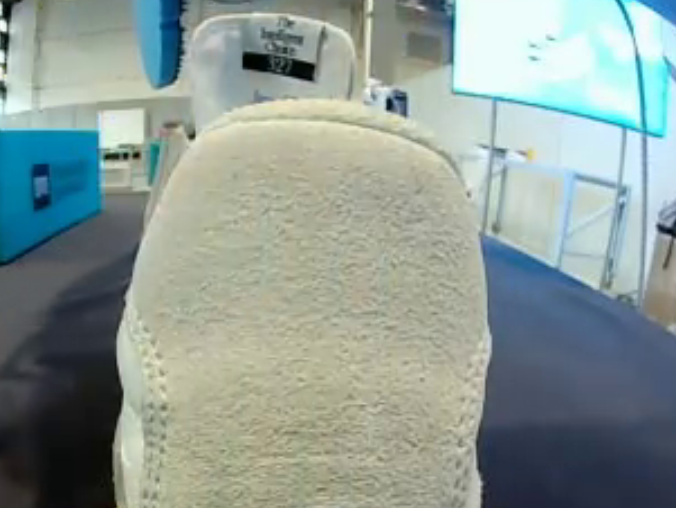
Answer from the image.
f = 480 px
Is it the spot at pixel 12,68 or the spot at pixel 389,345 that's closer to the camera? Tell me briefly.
The spot at pixel 389,345 sits closer.
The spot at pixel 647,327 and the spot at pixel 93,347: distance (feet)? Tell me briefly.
Roughly 1.5 ft in a straight line.
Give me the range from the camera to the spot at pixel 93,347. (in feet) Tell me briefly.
Somewhere near 0.8 ft.
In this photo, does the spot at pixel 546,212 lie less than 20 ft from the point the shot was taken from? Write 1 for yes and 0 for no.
1
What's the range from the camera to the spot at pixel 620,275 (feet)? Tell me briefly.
Depth: 10.6 ft.
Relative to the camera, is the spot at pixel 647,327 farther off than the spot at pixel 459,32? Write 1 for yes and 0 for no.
0
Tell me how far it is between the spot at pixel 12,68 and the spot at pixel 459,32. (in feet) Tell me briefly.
Best guess: 25.6 ft.
